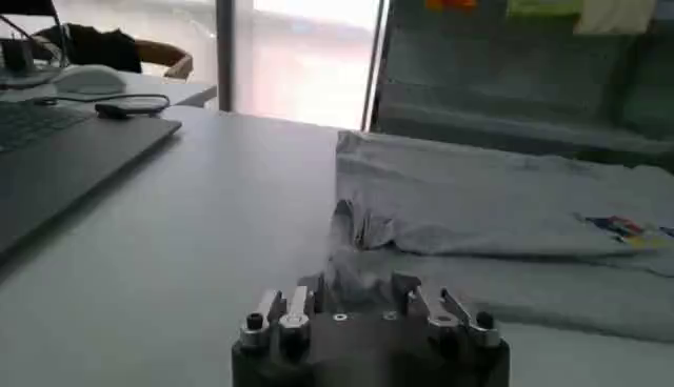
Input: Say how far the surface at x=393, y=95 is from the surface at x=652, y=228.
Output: Around 91.3 cm
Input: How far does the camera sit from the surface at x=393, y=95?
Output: Around 118.0 cm
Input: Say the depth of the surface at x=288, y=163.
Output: Around 40.7 cm
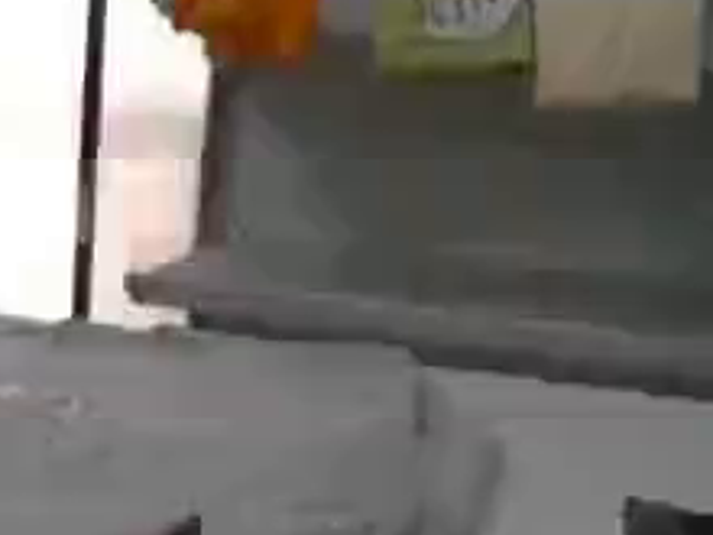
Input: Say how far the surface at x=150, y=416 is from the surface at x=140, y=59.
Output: Around 143.4 cm
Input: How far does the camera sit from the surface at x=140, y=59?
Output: Around 195.4 cm
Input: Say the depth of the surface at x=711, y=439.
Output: Around 64.2 cm
